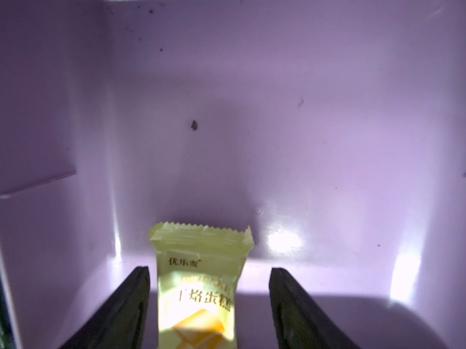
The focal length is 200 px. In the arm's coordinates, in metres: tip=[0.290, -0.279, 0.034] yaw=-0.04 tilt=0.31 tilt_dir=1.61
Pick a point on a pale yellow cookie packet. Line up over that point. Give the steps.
Pale yellow cookie packet: pixel (199, 272)
Spot straight below the gripper: (210, 276)
Offset right in the picture ≈ -0.006 m
Offset up in the picture ≈ 0.001 m
Picture right, in the arm's axes = (cos(yaw), sin(yaw)) = (cos(-0.04), sin(-0.04)) = (0.999, -0.040)
Picture up, in the arm's axes = (-sin(yaw), cos(yaw)) = (0.040, 0.999)
Move = offset right * picture right + offset up * picture up = -0.006 * (0.999, -0.040) + 0.001 * (0.040, 0.999) = (-0.006, 0.001) m
Target = tip + move = (0.290, -0.279) + (-0.006, 0.001) = (0.284, -0.278) m
Distance to move = sqrt((-0.006)^2 + 0.001^2) = 0.006 m
Lined up before the move (within 0.02 m)? 0.006 < 0.02, so yes
